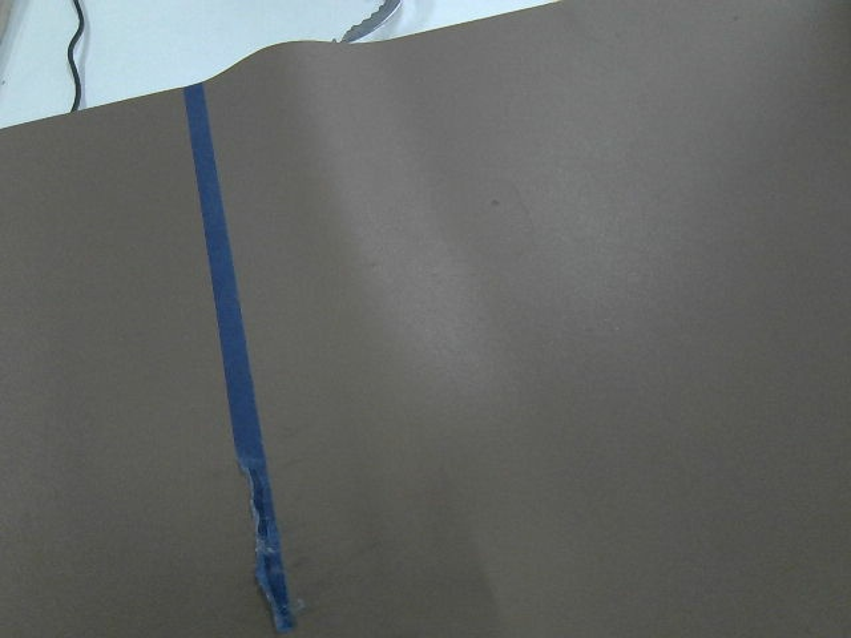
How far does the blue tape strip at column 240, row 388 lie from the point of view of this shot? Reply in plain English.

About 23.8cm from the camera.

